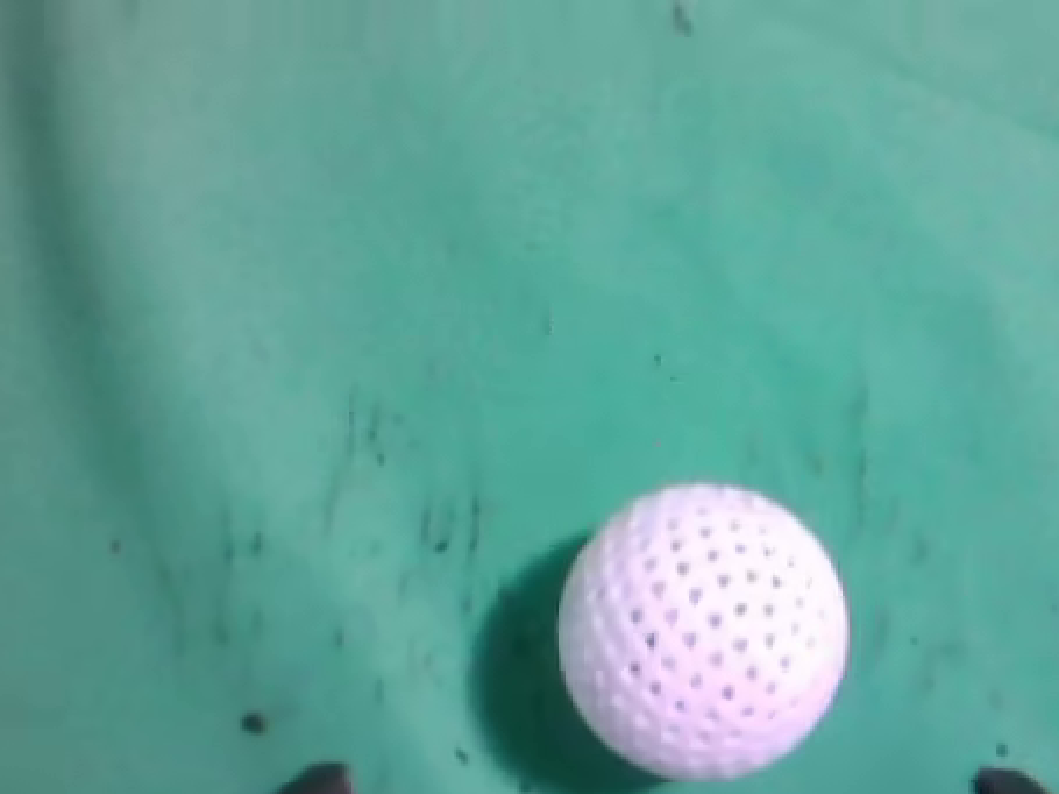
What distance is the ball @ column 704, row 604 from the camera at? About 5.9 in.
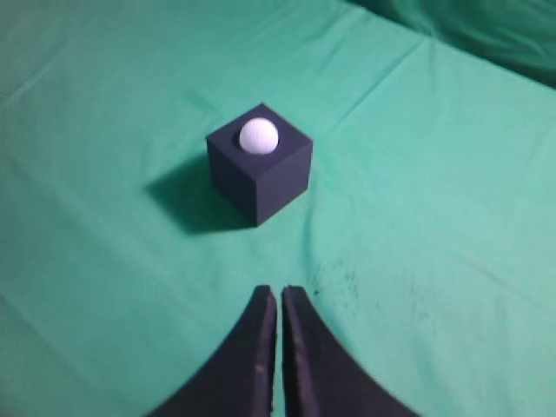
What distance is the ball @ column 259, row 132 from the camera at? About 17.2 in.
